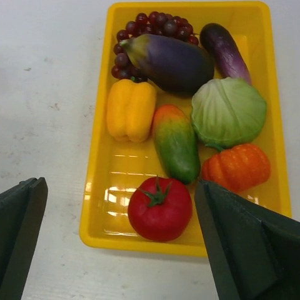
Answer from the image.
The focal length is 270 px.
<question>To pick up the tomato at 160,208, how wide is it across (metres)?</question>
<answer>I'd say 0.077 m.</answer>
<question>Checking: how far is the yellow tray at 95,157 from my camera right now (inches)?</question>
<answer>Roughly 13.9 in.</answer>
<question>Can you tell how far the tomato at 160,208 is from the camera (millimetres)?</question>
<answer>It's about 317 mm away.</answer>
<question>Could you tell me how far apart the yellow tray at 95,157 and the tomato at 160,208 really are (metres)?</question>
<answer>0.105 m</answer>
